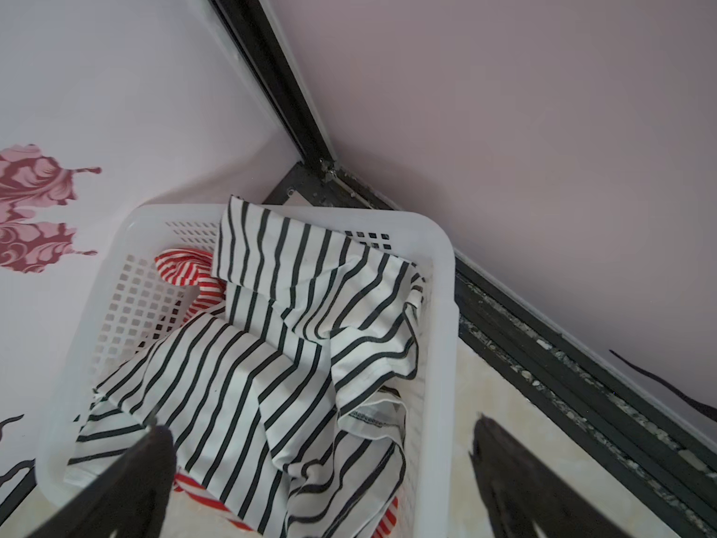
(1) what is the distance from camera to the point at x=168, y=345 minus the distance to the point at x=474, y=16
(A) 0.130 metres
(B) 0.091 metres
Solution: A
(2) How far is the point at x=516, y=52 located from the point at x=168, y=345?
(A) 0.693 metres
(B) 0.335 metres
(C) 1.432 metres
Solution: B
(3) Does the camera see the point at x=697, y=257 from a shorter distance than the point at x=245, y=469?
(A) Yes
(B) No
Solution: A
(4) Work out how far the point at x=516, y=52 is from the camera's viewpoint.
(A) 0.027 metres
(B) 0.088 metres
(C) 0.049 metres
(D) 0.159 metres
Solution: D
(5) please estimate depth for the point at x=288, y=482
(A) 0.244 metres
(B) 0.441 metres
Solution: A
